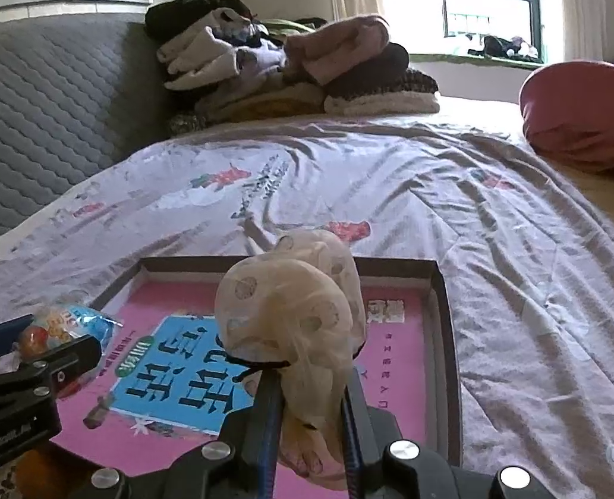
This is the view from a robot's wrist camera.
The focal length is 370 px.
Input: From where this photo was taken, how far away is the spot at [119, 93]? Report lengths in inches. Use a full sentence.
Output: The depth of the spot at [119, 93] is 41.9 in.
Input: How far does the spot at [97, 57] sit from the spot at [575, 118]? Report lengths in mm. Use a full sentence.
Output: The distance from the spot at [575, 118] to the spot at [97, 57] is 1358 mm.
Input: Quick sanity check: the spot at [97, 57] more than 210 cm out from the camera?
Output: no
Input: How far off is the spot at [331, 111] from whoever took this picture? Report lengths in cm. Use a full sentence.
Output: The z-distance from the camera to the spot at [331, 111] is 115.6 cm.
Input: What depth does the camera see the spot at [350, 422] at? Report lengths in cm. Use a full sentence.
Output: The spot at [350, 422] sits 8.7 cm from the camera.
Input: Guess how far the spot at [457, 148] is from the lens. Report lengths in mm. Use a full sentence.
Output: The distance from the camera to the spot at [457, 148] is 643 mm.
